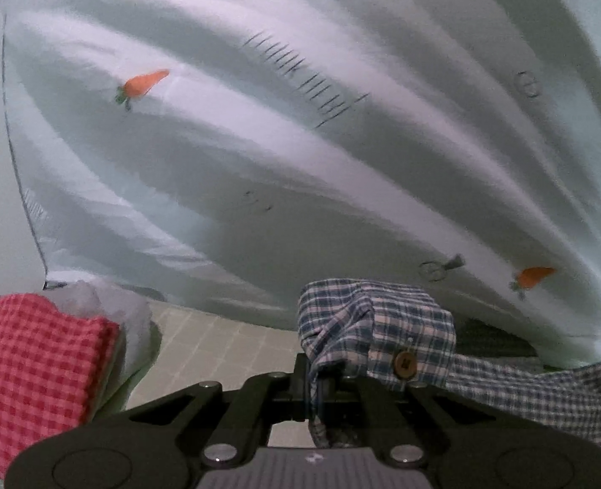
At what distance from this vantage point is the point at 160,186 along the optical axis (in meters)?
0.302

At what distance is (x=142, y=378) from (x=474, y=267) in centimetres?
36.6

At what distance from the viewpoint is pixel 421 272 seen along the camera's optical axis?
11.03 inches

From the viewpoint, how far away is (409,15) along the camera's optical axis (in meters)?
0.204

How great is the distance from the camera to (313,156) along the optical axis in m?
0.250

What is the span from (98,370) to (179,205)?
7.35 inches

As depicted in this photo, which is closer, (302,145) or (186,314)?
(302,145)

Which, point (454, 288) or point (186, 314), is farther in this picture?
point (186, 314)

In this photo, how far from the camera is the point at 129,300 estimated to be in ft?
1.076

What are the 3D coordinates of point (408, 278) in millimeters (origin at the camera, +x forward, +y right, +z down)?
(287, 105, 31)

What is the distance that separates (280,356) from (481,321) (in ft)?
0.774

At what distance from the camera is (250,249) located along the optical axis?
31.7 cm

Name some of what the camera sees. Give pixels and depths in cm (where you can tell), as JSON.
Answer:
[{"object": "green grid mat", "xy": [213, 351], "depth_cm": 33.7}, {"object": "folded red gingham cloth", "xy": [35, 372]}, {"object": "brown button", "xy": [403, 362]}]

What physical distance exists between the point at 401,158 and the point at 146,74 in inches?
9.97

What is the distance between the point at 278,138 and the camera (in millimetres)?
248

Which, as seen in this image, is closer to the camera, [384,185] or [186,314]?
[384,185]

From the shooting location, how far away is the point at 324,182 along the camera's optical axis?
0.257 meters

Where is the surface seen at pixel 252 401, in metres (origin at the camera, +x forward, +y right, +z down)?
(0.077, -0.014, 0.042)
